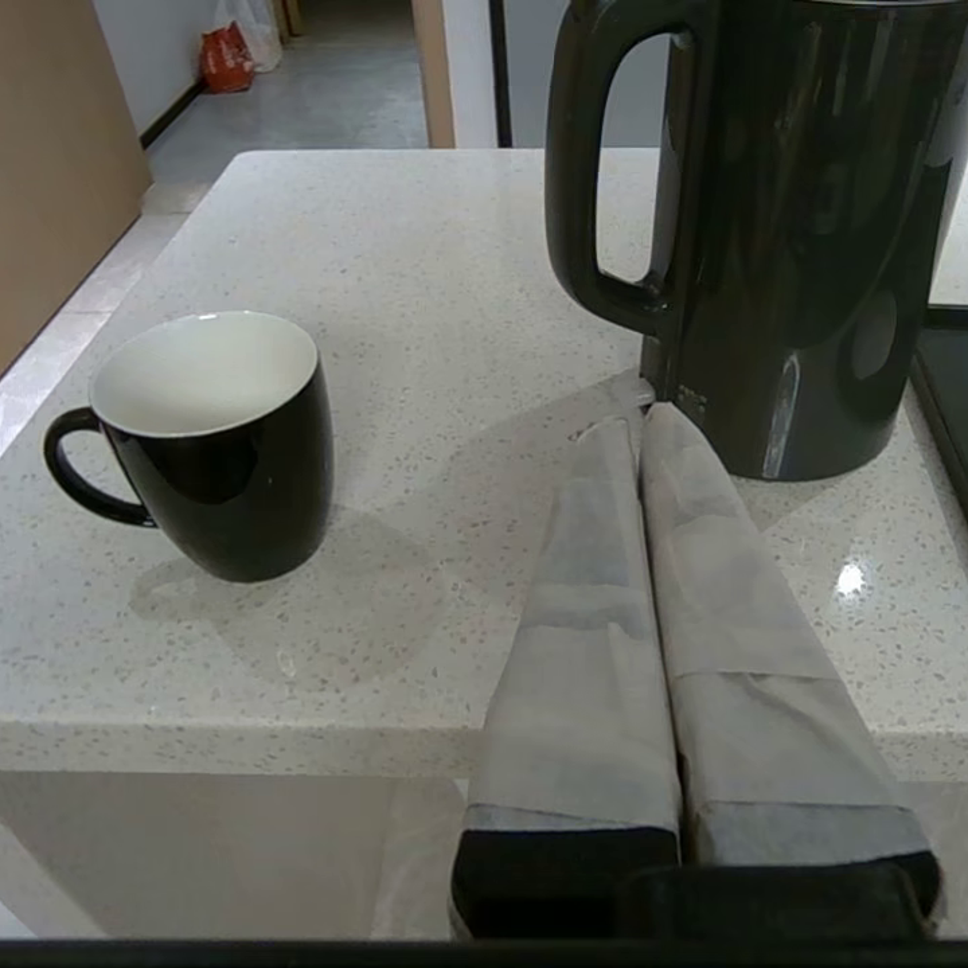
(1) Can you estimate how wide the cup actually is?
Solution: 9.8 cm.
